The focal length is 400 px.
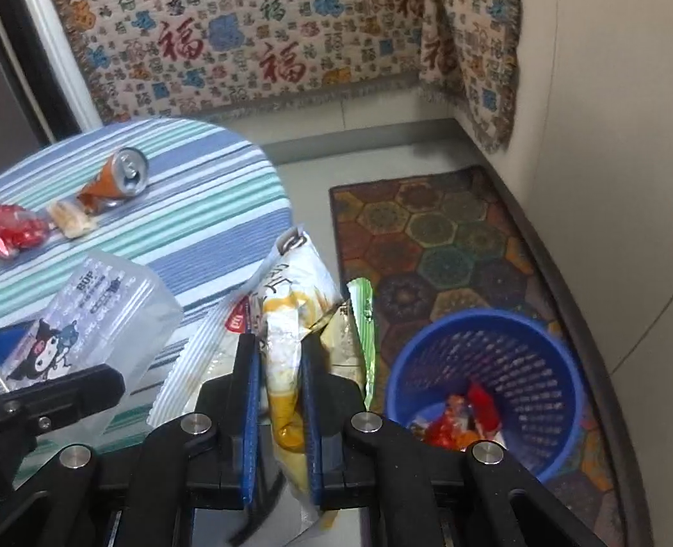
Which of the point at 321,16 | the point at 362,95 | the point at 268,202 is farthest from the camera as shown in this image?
the point at 362,95

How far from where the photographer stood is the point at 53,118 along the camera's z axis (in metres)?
0.814

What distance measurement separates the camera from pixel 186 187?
378 millimetres

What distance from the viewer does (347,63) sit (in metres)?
0.917

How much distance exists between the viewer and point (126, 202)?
0.372m

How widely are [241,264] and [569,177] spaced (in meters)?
0.602

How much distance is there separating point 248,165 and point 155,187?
10.5 centimetres

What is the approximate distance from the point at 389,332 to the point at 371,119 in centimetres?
63.7

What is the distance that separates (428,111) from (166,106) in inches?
29.44

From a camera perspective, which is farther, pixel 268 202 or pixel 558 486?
pixel 558 486

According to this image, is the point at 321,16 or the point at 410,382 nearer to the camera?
the point at 410,382

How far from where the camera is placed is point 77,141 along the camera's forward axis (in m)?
0.511

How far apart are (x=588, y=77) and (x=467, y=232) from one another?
50.4 cm

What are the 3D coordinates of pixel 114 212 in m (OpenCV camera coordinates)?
(-0.231, -0.062, 0.360)

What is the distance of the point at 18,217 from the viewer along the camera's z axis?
32.7cm

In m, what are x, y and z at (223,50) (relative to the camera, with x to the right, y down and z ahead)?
(-0.266, -0.557, 0.838)

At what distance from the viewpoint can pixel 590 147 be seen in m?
0.519

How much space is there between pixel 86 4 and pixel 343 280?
0.942 metres

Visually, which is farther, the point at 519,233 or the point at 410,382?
the point at 519,233

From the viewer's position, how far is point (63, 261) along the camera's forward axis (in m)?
0.318

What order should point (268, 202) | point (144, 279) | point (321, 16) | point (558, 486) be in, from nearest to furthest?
point (144, 279)
point (268, 202)
point (558, 486)
point (321, 16)

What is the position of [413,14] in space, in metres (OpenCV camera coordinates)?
(0.221, -0.645, 0.831)

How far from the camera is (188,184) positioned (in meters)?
0.380
